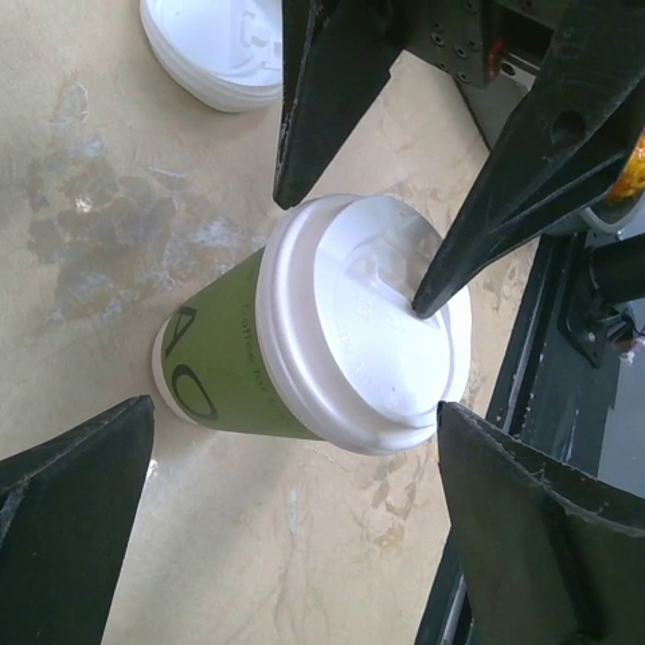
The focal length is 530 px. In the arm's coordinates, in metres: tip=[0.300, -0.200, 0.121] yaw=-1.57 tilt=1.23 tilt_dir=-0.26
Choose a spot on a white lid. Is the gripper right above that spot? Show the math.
White lid: at (362, 370)
Where the gripper would land: (292, 413)
Offset right in the image ~ 0.018 m
Offset up in the image ~ 0.013 m
Image right, in the arm's axes = (cos(yaw), sin(yaw)) = (cos(-1.57), sin(-1.57)) = (0.001, -1.000)
Image up, in the arm's axes = (-sin(yaw), cos(yaw)) = (1.000, 0.001)
Move = offset right * image right + offset up * image up = 0.018 * (0.001, -1.000) + 0.013 * (1.000, 0.001) = (0.013, -0.018) m
Target = tip + move = (0.300, -0.200) + (0.013, -0.018) = (0.313, -0.218) m
Distance to move = sqrt(0.013**2 + (-0.018)**2) = 0.022 m
Lined up (within 0.02 m)? 0.022 >= 0.02, so no
